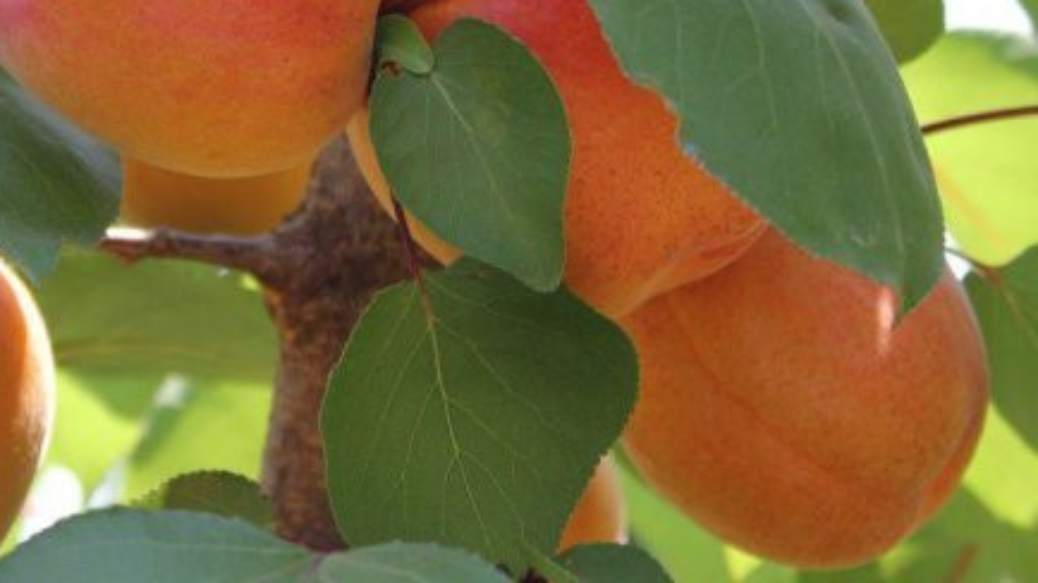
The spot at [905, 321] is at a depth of 46 cm.
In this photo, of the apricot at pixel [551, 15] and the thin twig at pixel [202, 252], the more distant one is the thin twig.
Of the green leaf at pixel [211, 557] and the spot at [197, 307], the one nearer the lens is the green leaf at pixel [211, 557].
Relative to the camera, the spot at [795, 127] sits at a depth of 39 cm.
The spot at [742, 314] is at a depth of 46 cm.
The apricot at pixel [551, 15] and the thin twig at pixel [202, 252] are 9 cm apart.
